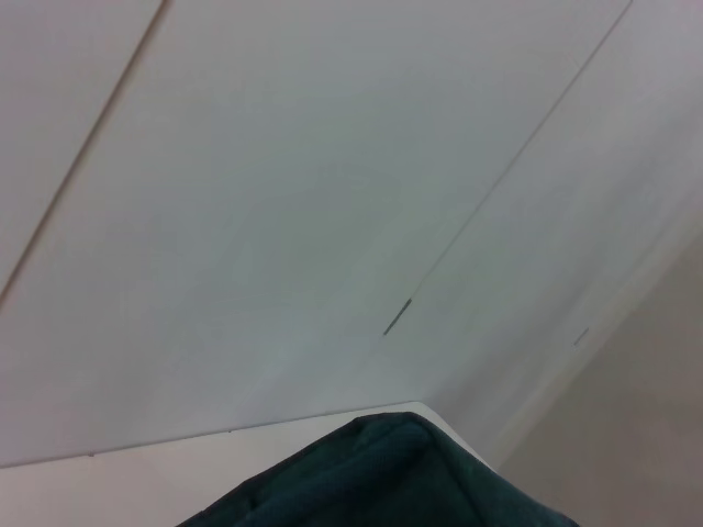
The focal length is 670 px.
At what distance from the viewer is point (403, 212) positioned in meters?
0.495

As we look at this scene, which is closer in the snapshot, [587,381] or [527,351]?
[527,351]

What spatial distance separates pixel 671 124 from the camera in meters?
0.798

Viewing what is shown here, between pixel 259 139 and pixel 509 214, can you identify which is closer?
pixel 259 139

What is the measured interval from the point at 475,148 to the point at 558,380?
41.75 inches

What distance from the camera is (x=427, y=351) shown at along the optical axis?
73.9 centimetres

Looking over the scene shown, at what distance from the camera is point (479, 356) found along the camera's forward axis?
34.93 inches

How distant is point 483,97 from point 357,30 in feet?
0.507

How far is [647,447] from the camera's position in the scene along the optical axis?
1.522m

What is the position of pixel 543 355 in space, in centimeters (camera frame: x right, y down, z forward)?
(34.3, 15.3, 115.8)

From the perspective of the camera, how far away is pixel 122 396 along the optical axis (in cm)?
41.2

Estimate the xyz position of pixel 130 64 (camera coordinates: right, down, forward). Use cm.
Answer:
(-8.5, -8.1, 26.8)

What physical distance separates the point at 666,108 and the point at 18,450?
0.707 meters

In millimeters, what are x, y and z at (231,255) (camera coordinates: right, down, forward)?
(-66, -7, 390)

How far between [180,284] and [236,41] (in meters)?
0.144

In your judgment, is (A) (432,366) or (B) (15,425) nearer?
(B) (15,425)

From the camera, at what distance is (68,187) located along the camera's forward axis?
28.6cm

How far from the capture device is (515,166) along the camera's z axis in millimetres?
575

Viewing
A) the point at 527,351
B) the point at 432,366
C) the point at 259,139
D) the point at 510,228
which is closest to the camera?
the point at 259,139

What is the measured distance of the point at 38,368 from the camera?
1.136 ft

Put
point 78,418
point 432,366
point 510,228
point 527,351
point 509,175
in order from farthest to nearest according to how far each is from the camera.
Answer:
point 527,351 > point 432,366 > point 510,228 > point 509,175 > point 78,418

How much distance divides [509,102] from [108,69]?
31.8 cm

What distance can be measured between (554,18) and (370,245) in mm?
201
